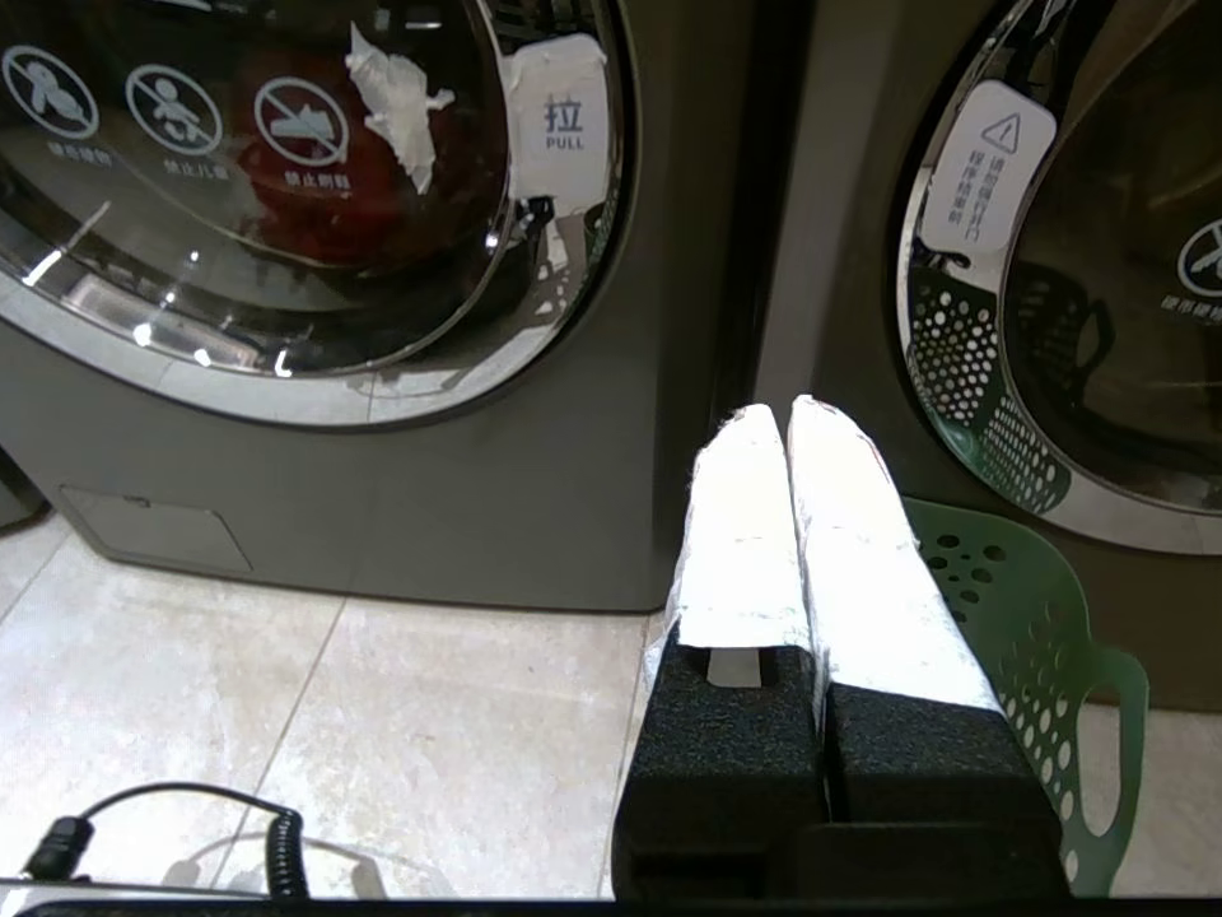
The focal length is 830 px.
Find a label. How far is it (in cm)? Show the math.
Location: (1003, 129)
Edge pixels: (951, 253), (1019, 93)
Size in pixels = √((1019 - 951)² + (253 - 93)²) = 174 px
Physical size ≈ 9.5 cm
Distance from the camera = focal length · physical size / size in pixels = 830 · 9.5 / 174 = 45.3 cm
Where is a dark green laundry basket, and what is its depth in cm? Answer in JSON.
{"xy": [1003, 575], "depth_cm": 69.5}
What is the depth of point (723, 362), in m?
0.675
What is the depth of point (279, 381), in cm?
64.9
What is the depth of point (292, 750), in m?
0.807
